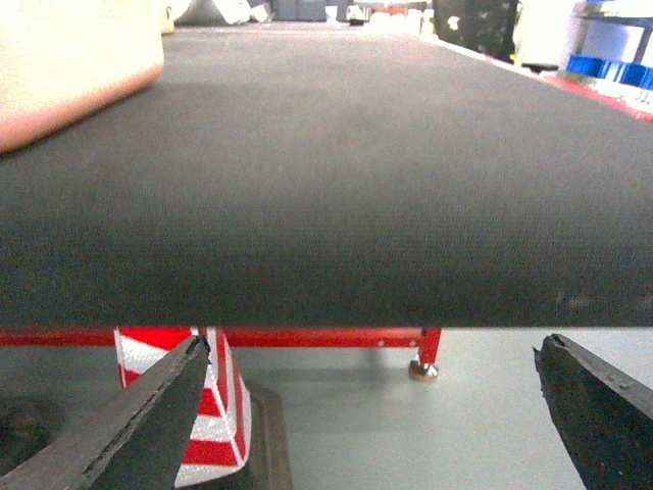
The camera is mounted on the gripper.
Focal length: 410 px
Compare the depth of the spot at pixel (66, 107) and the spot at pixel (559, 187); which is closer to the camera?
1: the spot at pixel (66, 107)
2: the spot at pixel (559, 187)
2
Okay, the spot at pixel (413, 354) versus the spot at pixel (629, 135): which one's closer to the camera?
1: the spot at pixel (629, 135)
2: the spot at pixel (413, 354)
1
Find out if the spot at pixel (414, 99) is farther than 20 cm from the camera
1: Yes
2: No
1
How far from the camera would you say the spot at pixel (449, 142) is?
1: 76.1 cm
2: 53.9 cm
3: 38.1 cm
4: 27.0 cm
4
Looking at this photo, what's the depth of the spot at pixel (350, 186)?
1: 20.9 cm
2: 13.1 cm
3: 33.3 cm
1
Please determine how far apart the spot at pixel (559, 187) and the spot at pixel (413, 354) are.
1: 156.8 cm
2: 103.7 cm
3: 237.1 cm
2
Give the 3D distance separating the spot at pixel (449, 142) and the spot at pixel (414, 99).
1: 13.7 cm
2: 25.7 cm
1
